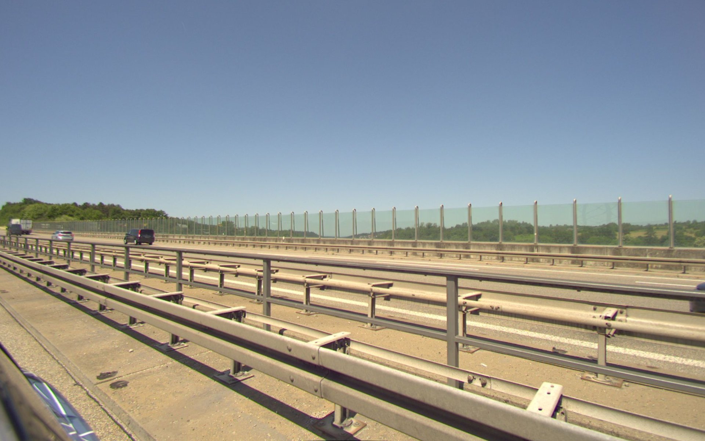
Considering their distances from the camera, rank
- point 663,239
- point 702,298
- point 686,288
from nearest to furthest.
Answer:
point 702,298 < point 686,288 < point 663,239

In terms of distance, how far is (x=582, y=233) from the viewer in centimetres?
1998

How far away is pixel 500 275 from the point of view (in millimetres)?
15066

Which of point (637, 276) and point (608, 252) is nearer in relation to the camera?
point (637, 276)

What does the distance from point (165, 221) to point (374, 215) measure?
131 ft

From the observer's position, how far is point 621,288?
1133cm

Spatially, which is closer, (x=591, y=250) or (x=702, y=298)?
(x=702, y=298)

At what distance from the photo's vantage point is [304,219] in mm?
34385

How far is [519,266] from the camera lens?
20220mm

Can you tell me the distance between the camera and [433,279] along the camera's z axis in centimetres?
1286

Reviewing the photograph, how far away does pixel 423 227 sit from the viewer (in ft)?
87.2

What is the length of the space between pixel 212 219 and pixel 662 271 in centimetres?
4338

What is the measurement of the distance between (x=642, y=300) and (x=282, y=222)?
31547 millimetres

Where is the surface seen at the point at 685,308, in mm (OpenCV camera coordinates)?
(7369, 1886, 7975)

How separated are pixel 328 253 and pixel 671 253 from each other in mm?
21886

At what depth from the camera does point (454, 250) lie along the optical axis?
24.5 metres

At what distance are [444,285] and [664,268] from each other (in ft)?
45.0

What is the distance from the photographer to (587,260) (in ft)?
61.0

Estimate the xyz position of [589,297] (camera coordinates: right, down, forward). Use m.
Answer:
(6.17, 1.93, 9.31)

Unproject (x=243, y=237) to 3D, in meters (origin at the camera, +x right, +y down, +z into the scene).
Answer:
(-11.66, 2.03, 41.14)

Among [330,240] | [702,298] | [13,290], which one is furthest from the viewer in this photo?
[330,240]

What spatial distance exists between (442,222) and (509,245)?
4.69m

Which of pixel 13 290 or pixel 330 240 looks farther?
pixel 330 240
